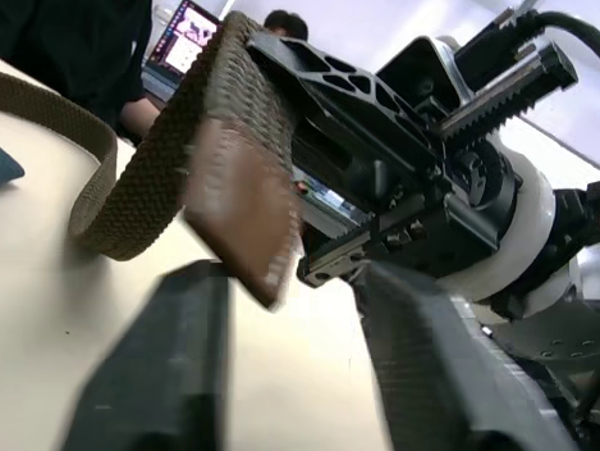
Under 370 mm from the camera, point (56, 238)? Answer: yes
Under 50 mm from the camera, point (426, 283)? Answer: no
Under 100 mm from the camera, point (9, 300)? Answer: no
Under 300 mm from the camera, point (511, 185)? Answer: yes
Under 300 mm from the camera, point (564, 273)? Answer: yes
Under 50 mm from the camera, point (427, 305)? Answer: no
